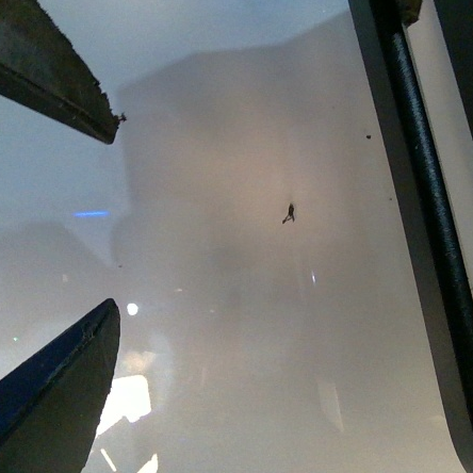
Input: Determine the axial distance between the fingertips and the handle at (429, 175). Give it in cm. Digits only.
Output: 0.8
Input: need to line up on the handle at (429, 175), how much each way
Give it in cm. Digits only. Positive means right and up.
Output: [2.9, 3.3]
